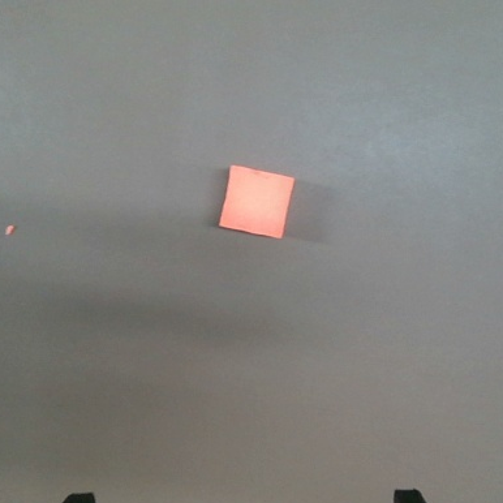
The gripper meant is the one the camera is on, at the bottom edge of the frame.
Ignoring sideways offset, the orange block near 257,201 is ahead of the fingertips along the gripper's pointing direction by 35.0 cm.
